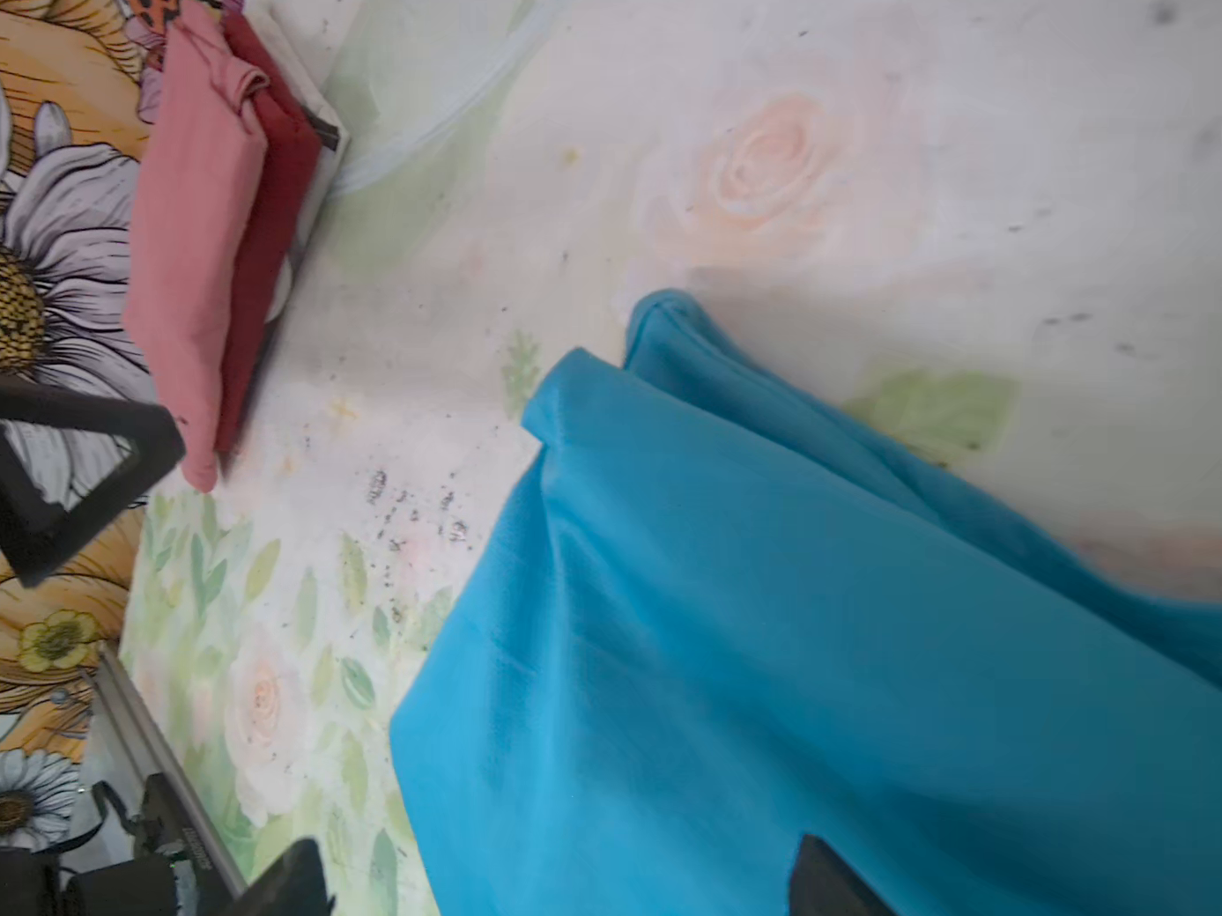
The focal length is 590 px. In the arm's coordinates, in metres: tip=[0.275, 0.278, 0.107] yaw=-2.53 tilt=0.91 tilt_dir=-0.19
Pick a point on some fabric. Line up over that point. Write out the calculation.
Fabric: at (292, 141)
Going straight down, the gripper lands at: (677, 810)
Error right in the image: about -0.241 m
Error up in the image: about 0.286 m
Image right, in the arm's axes = (cos(yaw), sin(yaw)) = (cos(-2.53), sin(-2.53)) = (-0.819, -0.574)
Image up, in the arm's axes = (-sin(yaw), cos(yaw)) = (0.574, -0.819)
Move = error right * image right + error up * image up = -0.241 * (-0.819, -0.574) + 0.286 * (0.574, -0.819) = (0.362, -0.096) m
Target = tip + move = (0.275, 0.278) + (0.362, -0.096) = (0.637, 0.182) m
Distance to move = sqrt(0.362^2 + (-0.096)^2) = 0.375 m
Already lined up (within 0.02 m)? 0.375 >= 0.02, so no
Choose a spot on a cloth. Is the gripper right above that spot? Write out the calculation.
Cloth: at (198, 178)
Going straight down, the gripper lands at: (677, 810)
Error right in the image: about -0.309 m
Error up in the image: about 0.285 m
Image right, in the arm's axes = (cos(yaw), sin(yaw)) = (cos(-2.53), sin(-2.53)) = (-0.819, -0.574)
Image up, in the arm's axes = (-sin(yaw), cos(yaw)) = (0.574, -0.819)
Move = error right * image right + error up * image up = -0.309 * (-0.819, -0.574) + 0.285 * (0.574, -0.819) = (0.417, -0.056) m
Target = tip + move = (0.275, 0.278) + (0.417, -0.056) = (0.692, 0.222) m
Distance to move = sqrt(0.417^2 + (-0.056)^2) = 0.421 m
Lined up (within 0.02 m)? 0.421 >= 0.02, so no
